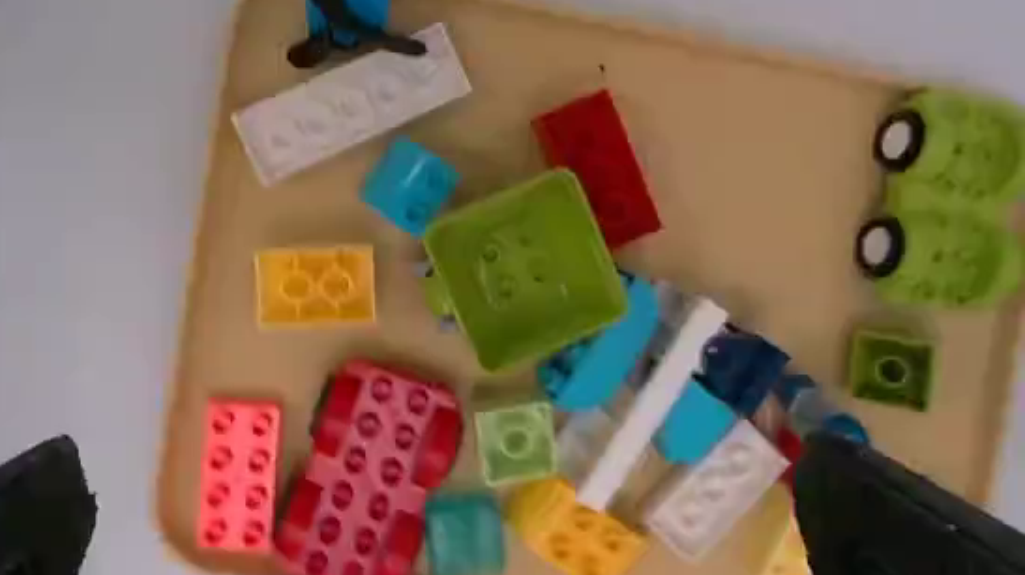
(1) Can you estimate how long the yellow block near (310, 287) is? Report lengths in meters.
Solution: 0.047 meters
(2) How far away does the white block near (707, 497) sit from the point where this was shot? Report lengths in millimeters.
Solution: 328 millimeters
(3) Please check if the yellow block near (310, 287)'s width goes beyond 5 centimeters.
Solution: No
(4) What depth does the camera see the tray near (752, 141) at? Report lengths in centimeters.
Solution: 33.3 centimeters
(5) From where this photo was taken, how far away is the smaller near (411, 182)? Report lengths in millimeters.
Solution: 288 millimeters
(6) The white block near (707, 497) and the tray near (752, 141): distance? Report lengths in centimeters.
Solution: 16.2 centimeters
